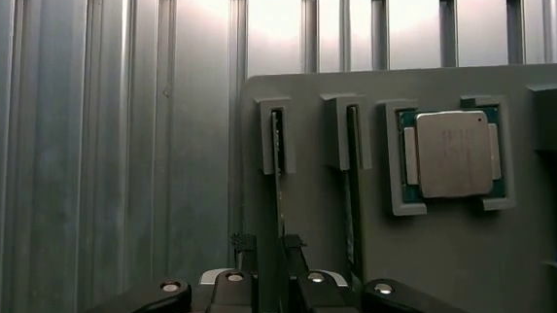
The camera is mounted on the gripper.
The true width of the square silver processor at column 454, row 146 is 3.8 centimeters.
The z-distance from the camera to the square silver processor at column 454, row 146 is 19.1 centimeters.
